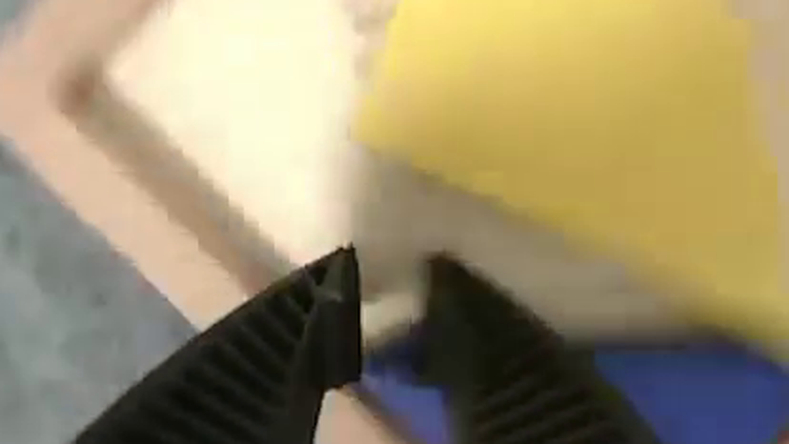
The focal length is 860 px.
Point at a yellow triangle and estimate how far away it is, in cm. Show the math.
Location: (561, 73)
Edge pixels: (370, 86), (724, 4)
Span in the image = √((724 − 370)² + (86 − 4)²) = 363 px
True span ≈ 4.9 cm
Distance from the camera = focal length × true span ÷ span in the image = 860 × 4.9 ÷ 363 = 11.6 cm
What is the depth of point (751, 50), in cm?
11.7
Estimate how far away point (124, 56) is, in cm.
11.8
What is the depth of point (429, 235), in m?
0.126
